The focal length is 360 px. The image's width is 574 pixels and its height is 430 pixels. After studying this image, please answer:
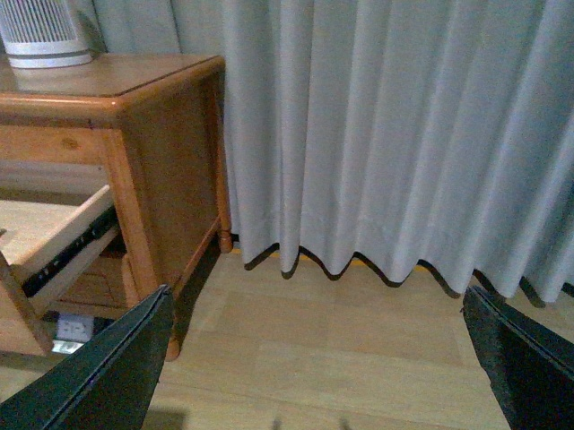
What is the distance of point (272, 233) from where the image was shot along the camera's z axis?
93.7cm

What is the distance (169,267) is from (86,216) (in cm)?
17.6

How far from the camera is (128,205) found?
48.8 centimetres

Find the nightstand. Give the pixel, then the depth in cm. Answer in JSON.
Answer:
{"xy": [162, 99], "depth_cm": 50.0}

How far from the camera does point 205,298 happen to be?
2.867 feet

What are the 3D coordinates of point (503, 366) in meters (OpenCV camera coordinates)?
(0.051, 0.035, 0.084)

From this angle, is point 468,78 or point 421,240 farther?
point 421,240

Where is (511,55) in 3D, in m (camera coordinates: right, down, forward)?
(0.380, -0.277, 0.599)

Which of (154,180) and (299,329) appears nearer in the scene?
(154,180)

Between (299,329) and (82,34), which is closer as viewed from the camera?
(82,34)

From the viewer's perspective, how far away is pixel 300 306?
0.850m

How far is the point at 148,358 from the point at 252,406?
629mm

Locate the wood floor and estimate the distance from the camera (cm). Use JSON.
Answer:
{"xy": [340, 331], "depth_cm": 78.2}

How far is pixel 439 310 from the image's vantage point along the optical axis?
2.746ft

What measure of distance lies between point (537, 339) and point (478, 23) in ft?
2.203

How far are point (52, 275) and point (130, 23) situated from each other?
57.2cm

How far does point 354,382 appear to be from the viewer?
675mm

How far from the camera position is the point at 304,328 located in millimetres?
792

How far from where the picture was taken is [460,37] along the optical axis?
581 mm
